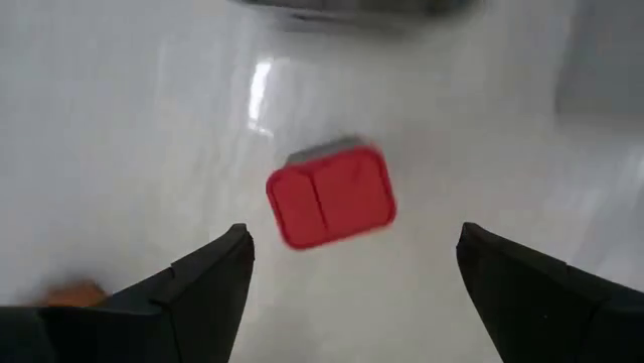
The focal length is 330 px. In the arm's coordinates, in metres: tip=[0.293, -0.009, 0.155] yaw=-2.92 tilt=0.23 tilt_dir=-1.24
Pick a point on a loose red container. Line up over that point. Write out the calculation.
Loose red container: pixel (331, 197)
Where the gripper would land: (348, 206)
Error right in the image ~ -0.008 m
Error up in the image ~ 0.005 m
Image right, in the arm's axes = (cos(yaw), sin(yaw)) = (cos(-2.92), sin(-2.92)) = (-0.976, -0.220)
Image up, in the arm's axes = (-sin(yaw), cos(yaw)) = (0.220, -0.976)
Move = error right * image right + error up * image up = -0.008 * (-0.976, -0.220) + 0.005 * (0.220, -0.976) = (0.009, -0.003) m
New position = tip + move = (0.293, -0.009) + (0.009, -0.003) = (0.302, -0.012) m
Length of the move = sqrt(0.009**2 + (-0.003)**2) = 0.009 m
Lined up to begin with (within 0.02 m)? 0.009 < 0.02, so yes
